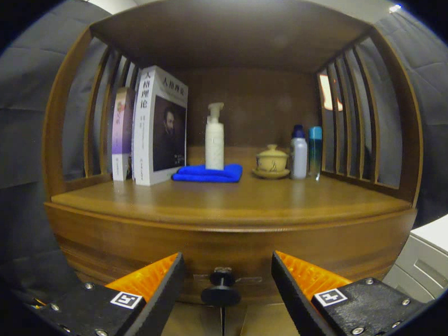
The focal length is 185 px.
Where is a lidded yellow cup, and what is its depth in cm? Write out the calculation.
Location: (272, 161)
Opposite edges: (255, 161), (288, 161)
Span in the image = 288 - 255 = 33 px
Physical span ≈ 7.2 cm
Depth = focal length · physical span / span in the image = 185 · 7.2 / 33 = 40.4 cm
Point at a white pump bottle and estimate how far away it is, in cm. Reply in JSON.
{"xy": [214, 139], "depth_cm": 40.0}
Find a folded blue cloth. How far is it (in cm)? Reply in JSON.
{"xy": [209, 174], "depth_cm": 36.7}
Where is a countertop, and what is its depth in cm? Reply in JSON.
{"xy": [225, 201], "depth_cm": 23.9}
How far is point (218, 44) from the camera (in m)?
0.331
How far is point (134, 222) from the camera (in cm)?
17.0
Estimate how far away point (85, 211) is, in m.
0.179
